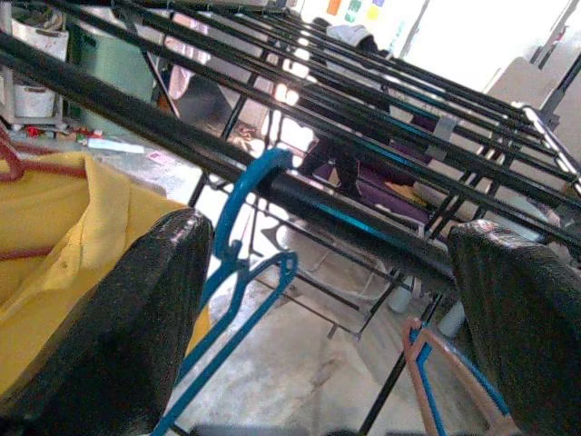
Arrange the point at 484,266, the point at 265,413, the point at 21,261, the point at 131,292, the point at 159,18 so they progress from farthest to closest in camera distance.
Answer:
1. the point at 265,413
2. the point at 159,18
3. the point at 21,261
4. the point at 484,266
5. the point at 131,292

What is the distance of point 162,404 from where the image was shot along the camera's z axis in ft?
0.246

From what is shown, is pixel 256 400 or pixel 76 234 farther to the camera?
pixel 256 400

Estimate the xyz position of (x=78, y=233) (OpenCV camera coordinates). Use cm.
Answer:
(-16.9, 1.6, 29.6)

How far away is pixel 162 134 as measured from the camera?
0.210 meters

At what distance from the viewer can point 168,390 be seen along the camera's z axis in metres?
0.078

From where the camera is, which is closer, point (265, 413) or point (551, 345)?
point (551, 345)

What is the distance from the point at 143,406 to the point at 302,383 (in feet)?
3.754

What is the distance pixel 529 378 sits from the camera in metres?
0.069

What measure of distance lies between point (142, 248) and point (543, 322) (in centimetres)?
7.6

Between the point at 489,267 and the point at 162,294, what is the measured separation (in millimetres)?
69

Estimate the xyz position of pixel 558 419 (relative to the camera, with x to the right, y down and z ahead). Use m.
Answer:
(0.045, 0.035, 0.063)

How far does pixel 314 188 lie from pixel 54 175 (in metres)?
0.222

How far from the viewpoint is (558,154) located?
0.577 meters

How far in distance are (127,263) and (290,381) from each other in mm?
1135

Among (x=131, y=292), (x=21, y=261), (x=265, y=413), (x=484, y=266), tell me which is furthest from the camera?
(x=265, y=413)

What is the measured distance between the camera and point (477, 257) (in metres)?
0.086

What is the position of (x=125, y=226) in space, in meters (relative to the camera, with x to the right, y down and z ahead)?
(-0.140, 0.011, 0.317)

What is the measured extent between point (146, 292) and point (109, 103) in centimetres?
19.1

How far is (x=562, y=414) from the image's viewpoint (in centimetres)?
6.1

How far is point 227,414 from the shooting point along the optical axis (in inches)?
36.89

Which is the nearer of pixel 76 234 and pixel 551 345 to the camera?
pixel 551 345

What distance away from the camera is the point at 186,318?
8.3cm
